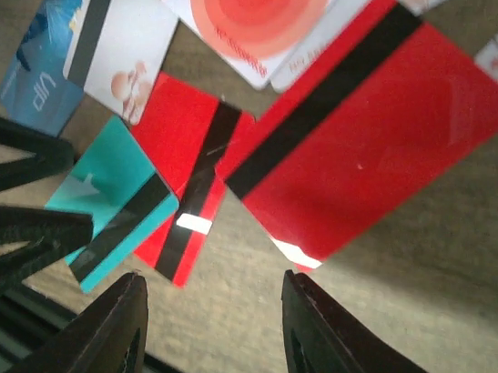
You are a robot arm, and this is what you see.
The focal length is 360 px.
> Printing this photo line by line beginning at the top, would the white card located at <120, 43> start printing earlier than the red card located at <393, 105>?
Yes.
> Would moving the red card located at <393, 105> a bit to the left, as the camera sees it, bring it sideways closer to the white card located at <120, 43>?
Yes.
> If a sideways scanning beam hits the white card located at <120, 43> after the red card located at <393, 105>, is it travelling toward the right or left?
Left.
